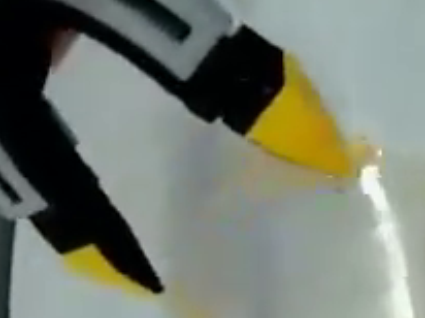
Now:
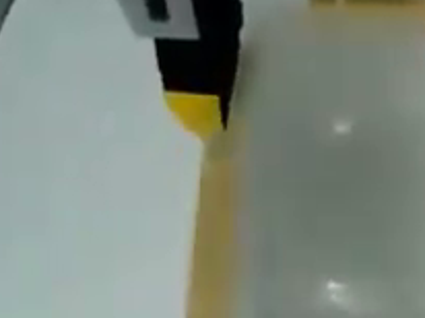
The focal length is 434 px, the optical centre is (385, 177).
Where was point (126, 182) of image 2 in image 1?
[149, 313]
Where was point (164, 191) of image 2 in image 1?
[178, 317]
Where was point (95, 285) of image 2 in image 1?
out of view
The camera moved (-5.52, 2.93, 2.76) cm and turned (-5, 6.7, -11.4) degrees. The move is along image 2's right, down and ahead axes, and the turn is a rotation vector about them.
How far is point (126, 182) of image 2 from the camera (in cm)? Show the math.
Same point in image 1: (149, 313)
Lens distortion: too large to triangulate
Depth by eye ≈ 19.4 cm
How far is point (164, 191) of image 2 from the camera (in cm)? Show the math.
Same point in image 1: (178, 317)
Lens distortion: too large to triangulate
Depth by eye ≈ 19.4 cm
